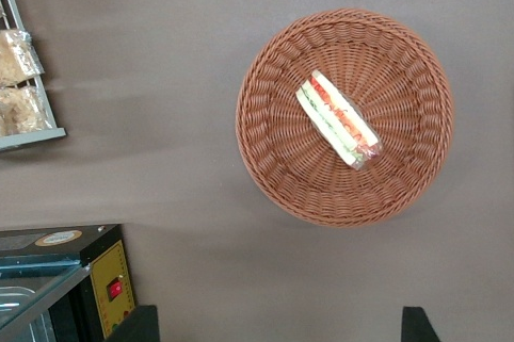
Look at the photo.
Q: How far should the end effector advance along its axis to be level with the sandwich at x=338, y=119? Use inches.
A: about 14.4 inches
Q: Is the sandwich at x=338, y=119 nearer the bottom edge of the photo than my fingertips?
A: no
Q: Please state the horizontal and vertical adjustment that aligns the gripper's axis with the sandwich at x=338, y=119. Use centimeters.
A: 4.4 centimeters right, 6.8 centimeters up
